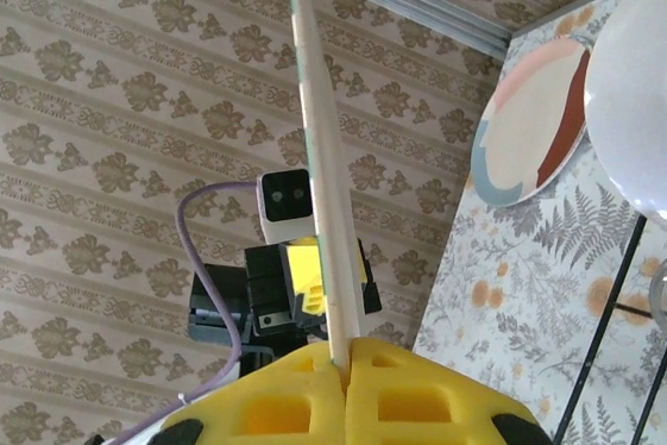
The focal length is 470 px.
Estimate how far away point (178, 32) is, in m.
0.778
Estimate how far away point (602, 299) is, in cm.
45.8
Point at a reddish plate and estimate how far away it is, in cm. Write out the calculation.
Position in the image: (533, 126)
Edge pixels: (489, 204), (578, 41)
Size in pixels = sqrt((578 - 489)^2 + (204 - 41)^2) = 186 px
Physical size: about 25.2 cm
Distance from the camera = focal length * physical size / size in pixels = 470 * 25.2 / 186 = 63.7 cm
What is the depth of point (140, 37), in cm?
76.6
